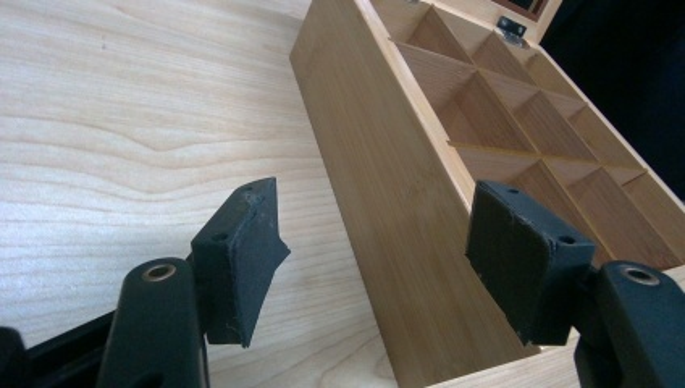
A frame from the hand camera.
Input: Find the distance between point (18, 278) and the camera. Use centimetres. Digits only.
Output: 11
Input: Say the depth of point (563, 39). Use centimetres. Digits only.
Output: 135
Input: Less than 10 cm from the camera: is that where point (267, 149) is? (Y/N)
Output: N.
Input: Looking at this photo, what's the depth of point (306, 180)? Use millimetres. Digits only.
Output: 196
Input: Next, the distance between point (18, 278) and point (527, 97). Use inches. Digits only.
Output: 11
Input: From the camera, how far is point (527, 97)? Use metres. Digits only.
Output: 0.25
